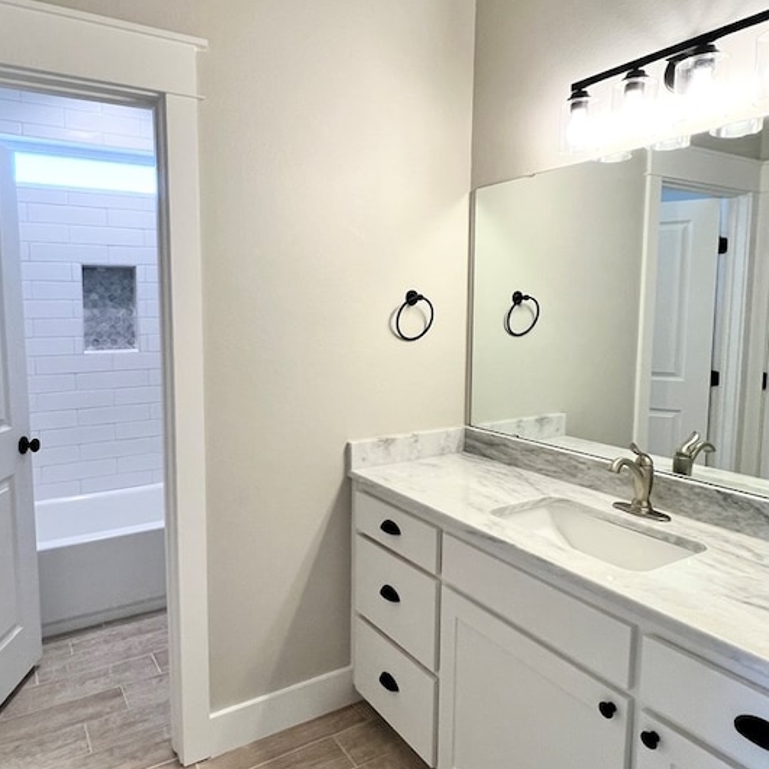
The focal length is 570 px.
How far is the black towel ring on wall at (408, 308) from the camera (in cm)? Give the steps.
Opposite edges: (427, 297), (398, 341)
Physical size ~ 18.4 cm
Size in pixels = sqrt((427 - 398)**2 + (341 - 297)**2) = 53 px
Depth = focal length * physical size / size in pixels = 570 * 18.4 / 53 = 197.9 cm
